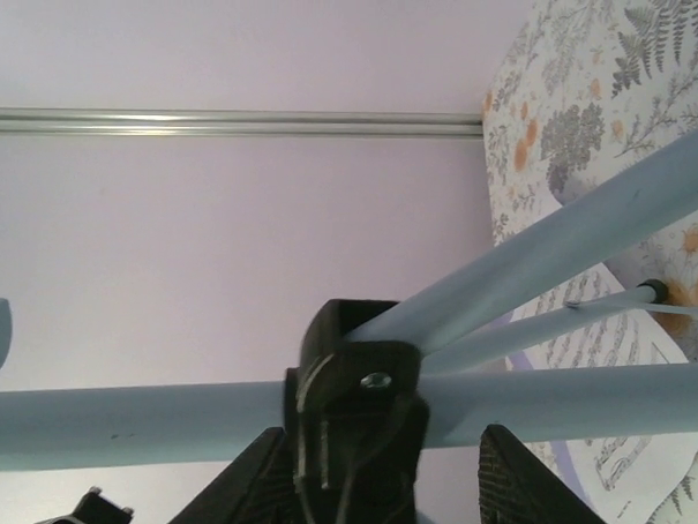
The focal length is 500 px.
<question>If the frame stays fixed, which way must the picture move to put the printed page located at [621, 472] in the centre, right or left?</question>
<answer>left</answer>
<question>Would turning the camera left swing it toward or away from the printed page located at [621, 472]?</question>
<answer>away from</answer>
